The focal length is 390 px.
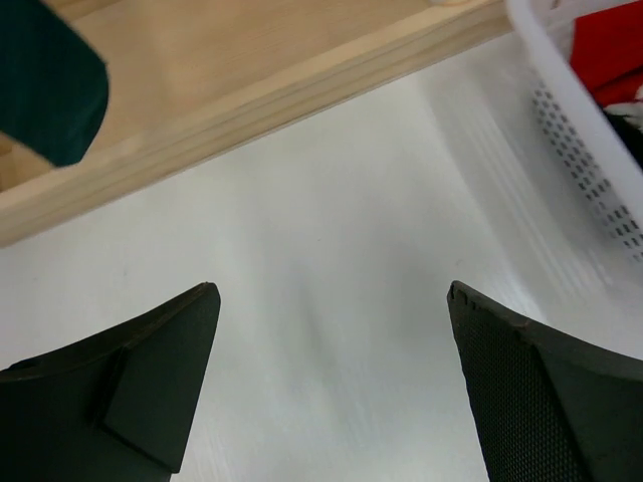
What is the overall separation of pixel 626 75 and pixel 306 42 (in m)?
0.26

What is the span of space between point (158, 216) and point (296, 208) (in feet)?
0.41

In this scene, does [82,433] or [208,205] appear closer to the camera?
[82,433]

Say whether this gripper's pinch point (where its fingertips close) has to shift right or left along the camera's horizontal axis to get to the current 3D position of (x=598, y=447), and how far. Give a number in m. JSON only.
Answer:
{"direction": "right", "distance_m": 0.045}

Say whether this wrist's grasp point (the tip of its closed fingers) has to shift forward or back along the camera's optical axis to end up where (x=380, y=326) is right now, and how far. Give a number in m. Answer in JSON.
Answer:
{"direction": "forward", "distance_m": 0.156}

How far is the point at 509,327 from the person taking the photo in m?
0.10

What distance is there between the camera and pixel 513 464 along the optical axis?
95 millimetres

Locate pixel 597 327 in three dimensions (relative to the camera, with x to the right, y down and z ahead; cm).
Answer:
(20.1, 6.4, 28.8)

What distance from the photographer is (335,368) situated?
0.989ft

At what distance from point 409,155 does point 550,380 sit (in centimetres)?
28.1

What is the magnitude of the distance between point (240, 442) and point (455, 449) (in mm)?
158

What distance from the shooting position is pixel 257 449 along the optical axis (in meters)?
0.29

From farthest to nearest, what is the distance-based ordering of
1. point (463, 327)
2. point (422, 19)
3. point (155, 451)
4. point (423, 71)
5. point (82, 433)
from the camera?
point (423, 71) → point (422, 19) → point (463, 327) → point (155, 451) → point (82, 433)

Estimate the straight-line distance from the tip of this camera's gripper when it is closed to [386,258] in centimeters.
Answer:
17.6

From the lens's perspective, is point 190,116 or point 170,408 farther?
point 190,116

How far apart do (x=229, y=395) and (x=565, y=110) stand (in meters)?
0.30

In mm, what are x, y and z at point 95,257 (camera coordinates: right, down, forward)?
(-207, 14, 348)

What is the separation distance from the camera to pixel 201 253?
0.34m

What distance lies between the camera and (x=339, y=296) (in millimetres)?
315

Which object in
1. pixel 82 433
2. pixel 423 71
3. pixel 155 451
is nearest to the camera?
pixel 82 433

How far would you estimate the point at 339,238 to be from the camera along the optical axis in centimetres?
32.7

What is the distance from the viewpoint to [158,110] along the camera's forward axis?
37.6 centimetres

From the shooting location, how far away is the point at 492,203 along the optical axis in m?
0.32

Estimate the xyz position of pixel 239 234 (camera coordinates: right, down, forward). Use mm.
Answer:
(-75, -6, 338)

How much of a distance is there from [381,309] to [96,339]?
239 millimetres

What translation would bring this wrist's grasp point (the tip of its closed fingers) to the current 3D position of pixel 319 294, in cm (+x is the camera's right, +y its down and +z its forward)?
(-0.6, 2.4, 16.8)
